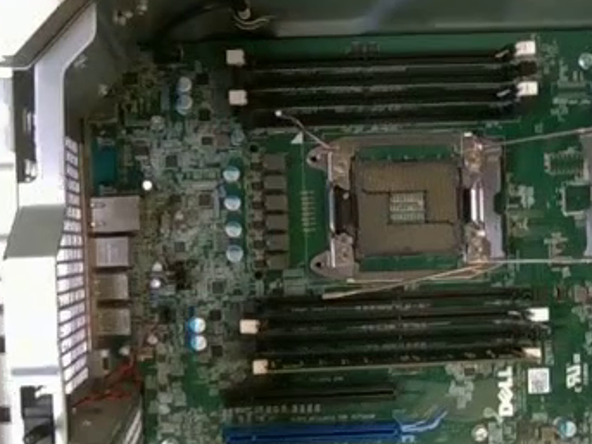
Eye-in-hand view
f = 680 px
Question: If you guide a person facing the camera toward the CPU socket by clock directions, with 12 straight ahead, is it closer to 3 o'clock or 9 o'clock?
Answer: 9 o'clock

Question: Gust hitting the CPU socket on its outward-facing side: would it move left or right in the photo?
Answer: left

